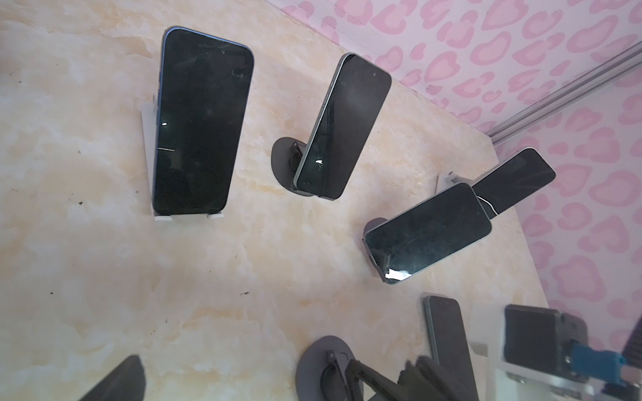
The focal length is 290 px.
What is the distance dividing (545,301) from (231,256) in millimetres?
691

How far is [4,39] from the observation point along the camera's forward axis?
0.229 metres

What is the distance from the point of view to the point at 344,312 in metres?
0.350

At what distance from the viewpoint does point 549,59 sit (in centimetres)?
71.4

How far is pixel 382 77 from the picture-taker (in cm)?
33.0

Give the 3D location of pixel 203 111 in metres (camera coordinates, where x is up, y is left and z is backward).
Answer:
(0.068, 0.097, -0.222)

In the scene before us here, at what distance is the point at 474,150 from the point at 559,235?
25.3 cm

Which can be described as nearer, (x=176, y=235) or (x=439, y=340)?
(x=176, y=235)

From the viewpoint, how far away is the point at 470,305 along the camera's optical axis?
1.676 feet

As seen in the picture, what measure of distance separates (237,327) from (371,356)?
171mm

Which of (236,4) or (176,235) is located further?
(236,4)

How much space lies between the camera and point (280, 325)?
294 millimetres

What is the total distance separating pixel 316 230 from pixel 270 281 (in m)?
0.094

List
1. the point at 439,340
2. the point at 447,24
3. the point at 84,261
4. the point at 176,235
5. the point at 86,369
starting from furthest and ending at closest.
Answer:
the point at 447,24
the point at 439,340
the point at 176,235
the point at 84,261
the point at 86,369

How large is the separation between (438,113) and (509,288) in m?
0.379

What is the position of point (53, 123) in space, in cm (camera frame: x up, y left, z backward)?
(6.7, 24.8, -23.0)

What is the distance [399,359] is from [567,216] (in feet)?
1.980

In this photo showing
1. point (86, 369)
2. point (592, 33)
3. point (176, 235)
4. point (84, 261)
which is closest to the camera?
point (86, 369)

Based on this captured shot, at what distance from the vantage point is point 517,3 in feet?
1.983

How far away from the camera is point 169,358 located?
0.724ft

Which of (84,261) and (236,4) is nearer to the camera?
(84,261)

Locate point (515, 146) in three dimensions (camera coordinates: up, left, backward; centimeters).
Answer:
(13.2, -50.6, -86.7)

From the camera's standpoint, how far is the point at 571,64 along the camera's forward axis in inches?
28.76
